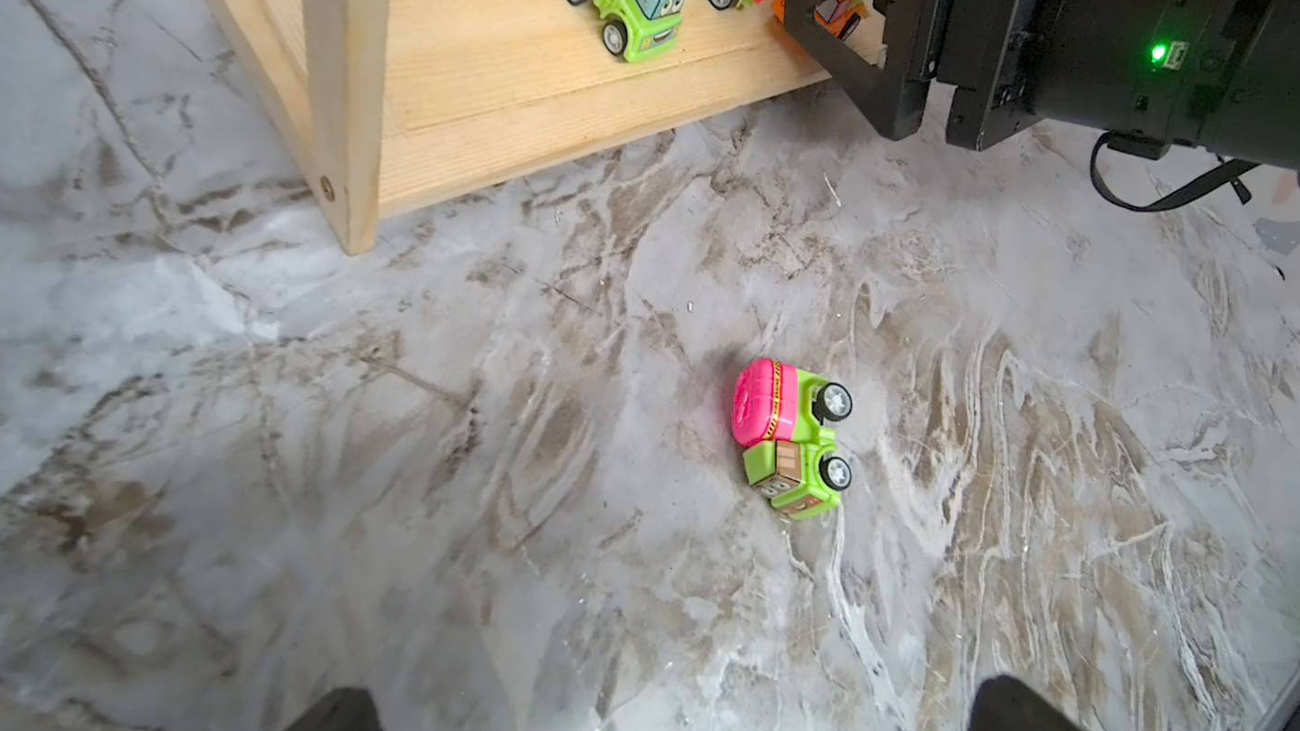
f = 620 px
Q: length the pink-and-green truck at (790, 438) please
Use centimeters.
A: 5 centimeters
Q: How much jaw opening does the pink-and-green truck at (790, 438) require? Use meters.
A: 0.03 meters
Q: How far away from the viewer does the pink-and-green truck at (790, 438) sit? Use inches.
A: 8 inches
